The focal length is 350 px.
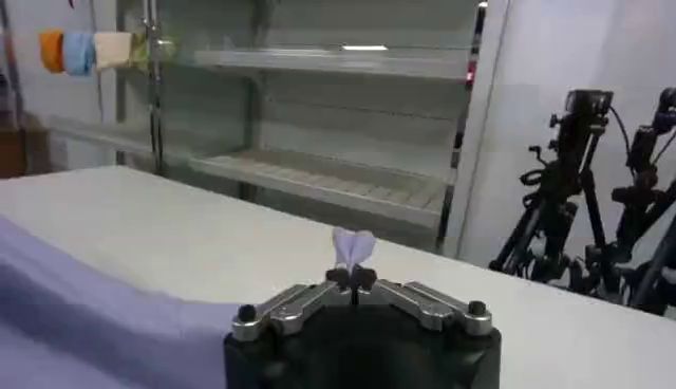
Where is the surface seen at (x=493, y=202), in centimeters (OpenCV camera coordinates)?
(50.7, 0.4, 116.7)

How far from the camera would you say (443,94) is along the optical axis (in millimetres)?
1165

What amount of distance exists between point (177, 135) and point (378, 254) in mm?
988

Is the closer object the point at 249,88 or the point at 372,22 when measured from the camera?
the point at 372,22

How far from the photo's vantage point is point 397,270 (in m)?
0.456

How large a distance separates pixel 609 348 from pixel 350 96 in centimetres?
114.0

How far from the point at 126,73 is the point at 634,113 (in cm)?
224.0

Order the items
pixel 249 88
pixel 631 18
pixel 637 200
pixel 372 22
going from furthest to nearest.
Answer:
pixel 249 88 → pixel 372 22 → pixel 631 18 → pixel 637 200

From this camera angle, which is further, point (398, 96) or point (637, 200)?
point (398, 96)

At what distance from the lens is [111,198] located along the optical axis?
24.58 inches

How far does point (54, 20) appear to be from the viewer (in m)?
2.055

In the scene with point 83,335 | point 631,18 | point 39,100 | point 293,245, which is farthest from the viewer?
point 39,100

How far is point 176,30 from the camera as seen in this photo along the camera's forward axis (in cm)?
110.9

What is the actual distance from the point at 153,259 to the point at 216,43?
106.7 centimetres

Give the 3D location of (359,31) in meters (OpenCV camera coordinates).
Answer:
(0.063, -0.618, 1.269)

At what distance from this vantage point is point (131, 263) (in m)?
0.412

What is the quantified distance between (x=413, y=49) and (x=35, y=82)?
8.362ft

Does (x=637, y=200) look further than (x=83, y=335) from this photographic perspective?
Yes

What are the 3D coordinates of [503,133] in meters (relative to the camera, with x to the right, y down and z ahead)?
(0.515, -0.215, 1.115)

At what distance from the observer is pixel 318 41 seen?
1349 mm

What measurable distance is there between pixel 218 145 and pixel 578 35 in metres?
1.278

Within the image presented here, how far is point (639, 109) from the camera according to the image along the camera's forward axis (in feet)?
3.341

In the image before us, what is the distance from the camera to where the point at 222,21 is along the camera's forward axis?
1256 millimetres
